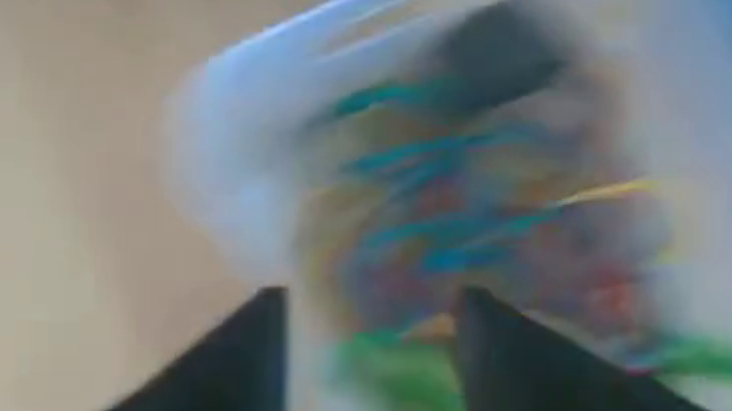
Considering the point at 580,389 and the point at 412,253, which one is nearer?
the point at 580,389

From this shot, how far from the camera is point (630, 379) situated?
0.257 ft

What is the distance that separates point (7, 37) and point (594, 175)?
21.2cm

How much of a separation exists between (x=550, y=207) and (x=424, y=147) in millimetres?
47

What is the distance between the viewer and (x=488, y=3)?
0.768 feet

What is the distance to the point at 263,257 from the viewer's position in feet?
0.721

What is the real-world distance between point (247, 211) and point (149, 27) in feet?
0.247

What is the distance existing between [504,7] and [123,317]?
0.171 meters

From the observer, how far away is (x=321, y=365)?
21.7 centimetres

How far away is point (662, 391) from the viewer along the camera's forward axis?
0.250ft

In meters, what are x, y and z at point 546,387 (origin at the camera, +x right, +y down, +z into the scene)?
(0.022, 0.022, 0.081)

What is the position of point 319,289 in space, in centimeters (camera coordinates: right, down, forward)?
(-1.6, 2.8, 21.9)

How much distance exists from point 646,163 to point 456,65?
0.072 meters

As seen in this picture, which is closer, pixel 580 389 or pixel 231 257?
pixel 580 389

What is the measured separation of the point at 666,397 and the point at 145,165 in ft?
0.613

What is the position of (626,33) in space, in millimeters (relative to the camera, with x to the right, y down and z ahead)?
(89, -60, 235)

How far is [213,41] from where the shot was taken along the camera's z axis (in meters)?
0.227

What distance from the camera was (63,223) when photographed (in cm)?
21.7

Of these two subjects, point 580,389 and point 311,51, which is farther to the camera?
point 311,51

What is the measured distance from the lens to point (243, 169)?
0.731 ft

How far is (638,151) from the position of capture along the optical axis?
9.08 inches
